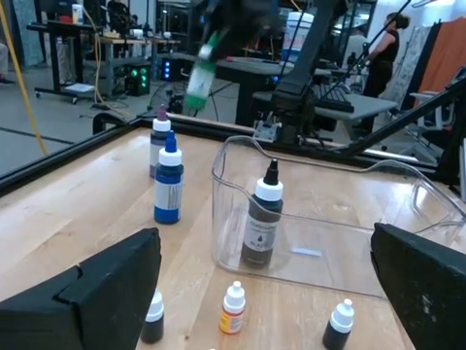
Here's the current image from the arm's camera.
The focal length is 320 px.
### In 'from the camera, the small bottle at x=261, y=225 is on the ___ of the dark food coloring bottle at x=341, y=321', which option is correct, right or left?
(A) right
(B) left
(B)

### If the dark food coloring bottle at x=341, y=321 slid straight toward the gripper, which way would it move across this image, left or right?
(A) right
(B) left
(B)

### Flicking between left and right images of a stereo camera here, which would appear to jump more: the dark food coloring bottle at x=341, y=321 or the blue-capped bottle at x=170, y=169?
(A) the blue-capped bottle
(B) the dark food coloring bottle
(B)

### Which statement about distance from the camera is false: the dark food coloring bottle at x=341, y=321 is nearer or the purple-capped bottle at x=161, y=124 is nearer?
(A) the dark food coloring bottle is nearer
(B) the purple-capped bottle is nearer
(B)

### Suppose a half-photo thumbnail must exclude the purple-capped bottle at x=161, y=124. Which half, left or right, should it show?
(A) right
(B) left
(A)

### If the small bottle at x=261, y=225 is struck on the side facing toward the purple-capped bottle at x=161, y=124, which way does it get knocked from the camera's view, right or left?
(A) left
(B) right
(B)

